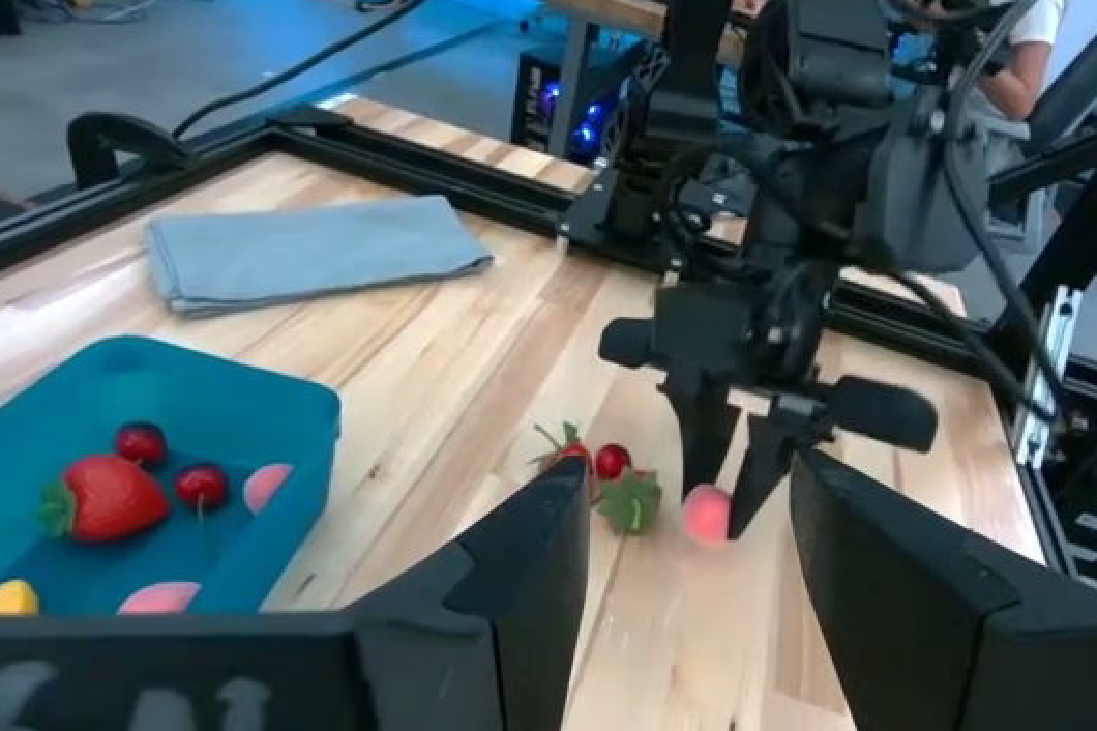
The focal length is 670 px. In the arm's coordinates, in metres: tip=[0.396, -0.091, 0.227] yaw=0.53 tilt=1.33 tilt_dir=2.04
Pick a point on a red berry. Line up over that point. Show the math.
Red berry: pixel (137, 440)
Spot straight below the gripper: below the image
Offset right in the image: about -0.213 m
Offset up in the image: about 0.177 m
Image right, in the arm's axes = (cos(yaw), sin(yaw)) = (cos(0.53), sin(0.53)) = (0.863, 0.506)
Image up, in the arm's axes = (-sin(yaw), cos(yaw)) = (-0.506, 0.863)
Move = offset right * image right + offset up * image up = -0.213 * (0.863, 0.506) + 0.177 * (-0.506, 0.863) = (-0.273, 0.045) m
Target = tip + move = (0.396, -0.091) + (-0.273, 0.045) = (0.123, -0.046) m
Distance to move = sqrt((-0.273)^2 + 0.045^2) = 0.277 m
Lined up to begin with (within 0.02 m)? 0.277 >= 0.02, so no
